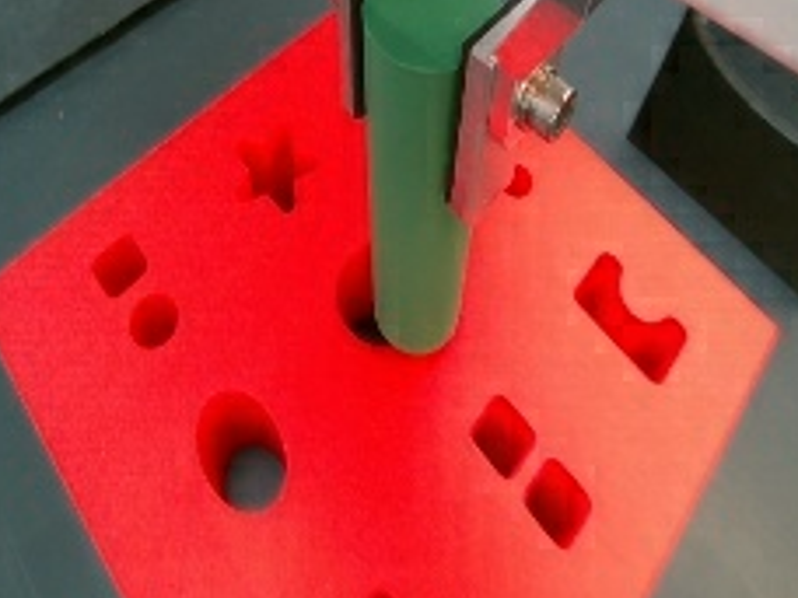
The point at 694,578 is 0.0 inches above the table.
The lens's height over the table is 9.5 inches.
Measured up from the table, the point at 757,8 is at 7.9 inches.
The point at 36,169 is 0.0 inches above the table.
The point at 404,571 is 2.0 inches above the table.
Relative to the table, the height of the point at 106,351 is 1.9 inches.
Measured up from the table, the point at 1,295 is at 1.9 inches.
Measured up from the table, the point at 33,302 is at 1.9 inches.
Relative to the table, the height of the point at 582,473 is 1.9 inches.
